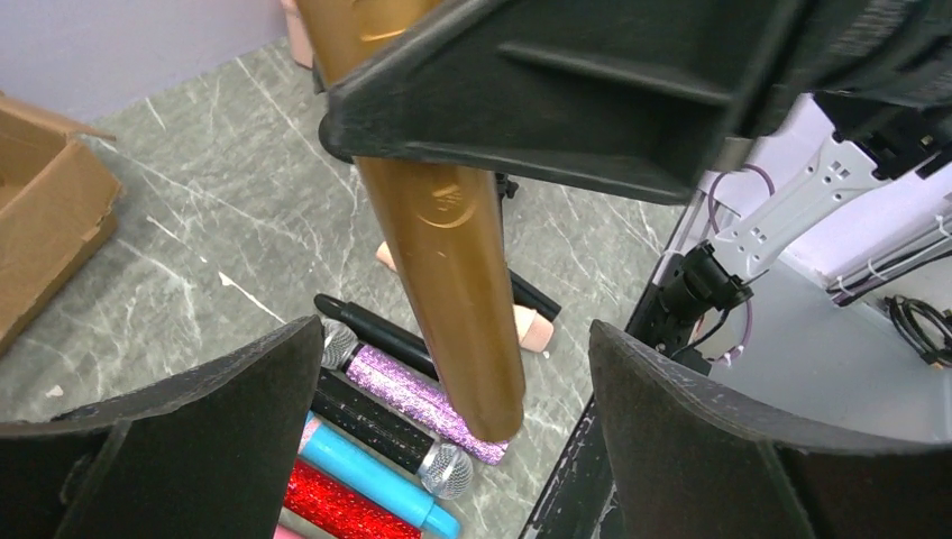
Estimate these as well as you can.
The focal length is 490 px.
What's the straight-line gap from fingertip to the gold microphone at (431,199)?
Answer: 0.050 m
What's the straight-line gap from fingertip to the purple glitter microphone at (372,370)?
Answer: 0.370 m
